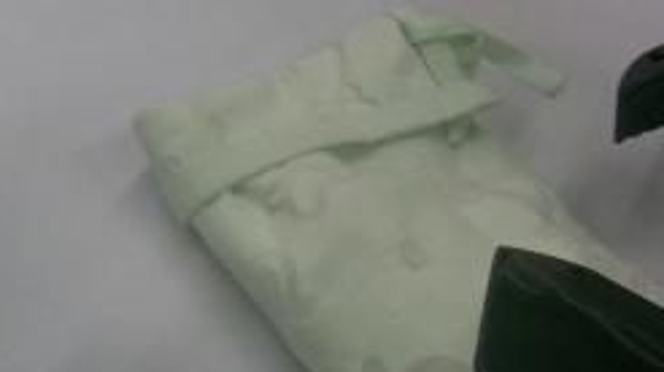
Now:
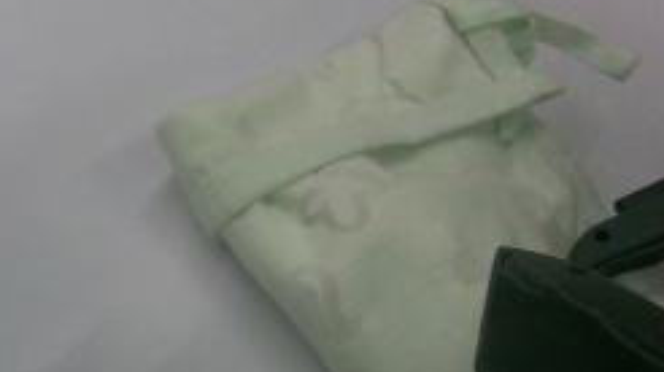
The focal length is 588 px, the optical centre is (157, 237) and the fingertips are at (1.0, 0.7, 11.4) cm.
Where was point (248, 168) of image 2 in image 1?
[218, 160]
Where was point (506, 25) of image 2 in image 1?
[453, 41]
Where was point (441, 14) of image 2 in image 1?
[397, 26]
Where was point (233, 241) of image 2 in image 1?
[202, 227]
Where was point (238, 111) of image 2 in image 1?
[210, 108]
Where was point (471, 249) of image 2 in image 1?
[418, 238]
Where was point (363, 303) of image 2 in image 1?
[319, 283]
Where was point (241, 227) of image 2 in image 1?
[210, 215]
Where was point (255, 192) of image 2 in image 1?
[223, 182]
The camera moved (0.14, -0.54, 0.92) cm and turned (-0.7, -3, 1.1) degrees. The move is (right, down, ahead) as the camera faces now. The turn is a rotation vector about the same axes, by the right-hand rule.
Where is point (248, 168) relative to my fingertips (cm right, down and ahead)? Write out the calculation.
In image 1: (218, 160)
Lens distortion: small
Without the rotation = (218, 160) rotated by (0.7, 3, -1.1) degrees = (248, 151)
Parallax in y = 151 - 168 = -17 px
Pixels from centre = 151 - 237 = -86 px
Depth = (focal length × move down - pixels from centre × move ahead) / parallax = (588 × (-0.54) - (-86) × 0.92) / (-17) = (-317.52 - (-79.12)) / (-17) = -238.4 / (-17) = 14.0 cm
Right of the camera = (x - centre x) × depth / focal length = (248 - 157) × 14.0 / 588 = 2.2 cm
Down from the camera = (y - centre y) × depth / focal length = (168 - 237) × 14.0 / 588 = -1.6 cm
Offset = (right, down, depth) - fingertips = (2.2, -1.6, 14.0) - (1.0, 0.7, 11.4) = (1.2, -2.3, 2.6) cm
Is that point where the fingertips would close? no
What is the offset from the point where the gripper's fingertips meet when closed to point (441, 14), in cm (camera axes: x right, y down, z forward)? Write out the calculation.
In image 1: (397, 26)
Lens distortion: small
Without the rotation = (397, 26) rotated by (0.7, 3, -1.1) degrees = (431, 8)
Parallax in x = 431 - 441 = -10 px
Pixels from centre = 431 - 157 = 274 px
Depth = (focal length × move right - pixels from centre × move ahead) / parallax = (588 × 0.14 - 274 × 0.92) / (-10) = (82.32 - 252.08) / (-10) = -169.76 / (-10) = 17.0 cm
Right of the camera = (x - centre x) × depth / focal length = (441 - 157) × 17.0 / 588 = 8.2 cm
Down from the camera = (y - centre y) × depth / focal length = (14 - 237) × 17.0 / 588 = -6.4 cm
Offset = (right, down, depth) - fingertips = (8.2, -6.4, 17.0) - (1.0, 0.7, 11.4) = (7.2, -7.1, 5.6) cm
Is that point where the fingertips would close? no
